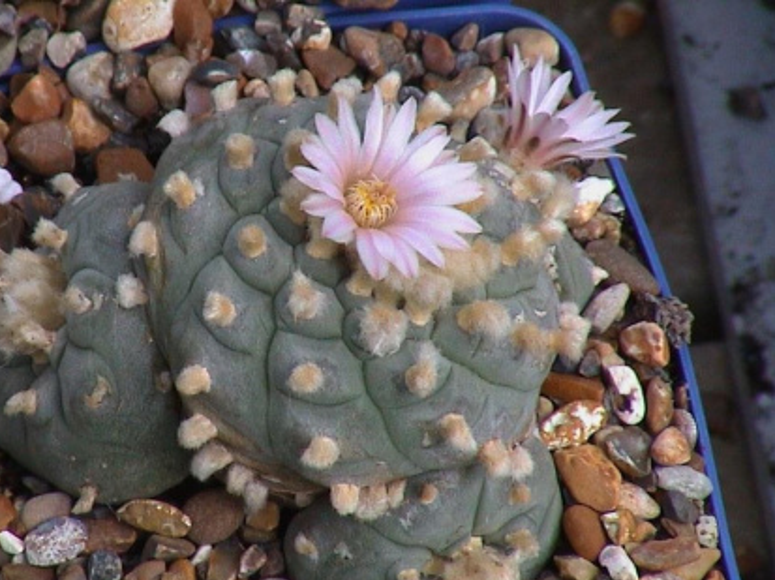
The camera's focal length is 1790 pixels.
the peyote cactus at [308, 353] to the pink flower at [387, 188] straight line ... 0.02m.
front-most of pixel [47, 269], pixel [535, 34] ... Pixel [47, 269].
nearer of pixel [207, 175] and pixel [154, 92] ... Pixel [207, 175].
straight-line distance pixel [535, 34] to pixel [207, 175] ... 0.10m.
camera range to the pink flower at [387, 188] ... 0.23m.
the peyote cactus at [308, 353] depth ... 0.23m.
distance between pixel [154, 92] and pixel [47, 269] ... 0.05m.
